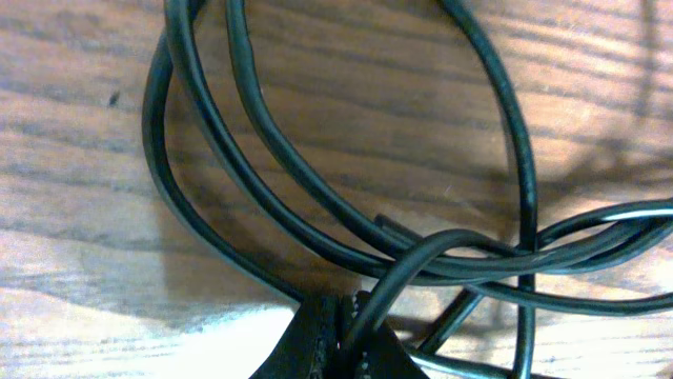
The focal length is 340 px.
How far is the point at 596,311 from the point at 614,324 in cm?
2.8

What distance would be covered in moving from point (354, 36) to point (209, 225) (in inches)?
2.44

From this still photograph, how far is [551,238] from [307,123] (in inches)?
3.27

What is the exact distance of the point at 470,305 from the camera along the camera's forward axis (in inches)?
4.24

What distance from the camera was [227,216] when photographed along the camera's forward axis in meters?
0.091

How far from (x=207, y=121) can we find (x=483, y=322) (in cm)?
10.5

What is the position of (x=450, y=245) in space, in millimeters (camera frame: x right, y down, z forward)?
(30, 15, 90)

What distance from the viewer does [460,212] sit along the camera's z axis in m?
0.104

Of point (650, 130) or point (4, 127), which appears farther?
point (650, 130)

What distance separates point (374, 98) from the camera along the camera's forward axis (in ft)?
0.302

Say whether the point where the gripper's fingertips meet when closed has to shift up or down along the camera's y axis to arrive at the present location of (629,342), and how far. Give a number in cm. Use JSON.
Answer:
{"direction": "down", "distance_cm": 2.4}

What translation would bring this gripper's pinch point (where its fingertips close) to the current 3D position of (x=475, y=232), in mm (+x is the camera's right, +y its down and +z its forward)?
(40, -22, 2)

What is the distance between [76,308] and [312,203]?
0.067 meters

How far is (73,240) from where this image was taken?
85 millimetres

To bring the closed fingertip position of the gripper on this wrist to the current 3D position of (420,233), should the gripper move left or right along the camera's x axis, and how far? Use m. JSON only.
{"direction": "right", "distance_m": 0.025}

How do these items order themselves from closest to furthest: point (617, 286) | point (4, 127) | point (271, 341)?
point (4, 127), point (271, 341), point (617, 286)

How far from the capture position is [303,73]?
0.087m

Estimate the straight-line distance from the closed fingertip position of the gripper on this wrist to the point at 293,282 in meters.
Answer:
0.014

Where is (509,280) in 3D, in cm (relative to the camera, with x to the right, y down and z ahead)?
(5.4, 2.9, 10.9)

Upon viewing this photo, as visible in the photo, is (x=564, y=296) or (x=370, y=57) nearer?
(x=370, y=57)

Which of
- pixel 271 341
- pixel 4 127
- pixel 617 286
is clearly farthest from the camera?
pixel 617 286

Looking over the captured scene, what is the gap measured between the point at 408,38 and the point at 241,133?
0.166 ft

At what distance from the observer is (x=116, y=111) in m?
0.081

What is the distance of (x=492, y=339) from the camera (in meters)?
0.116

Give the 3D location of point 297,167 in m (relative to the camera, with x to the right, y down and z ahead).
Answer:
(-0.010, -0.006, 0.085)

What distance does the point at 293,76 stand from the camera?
0.087 m
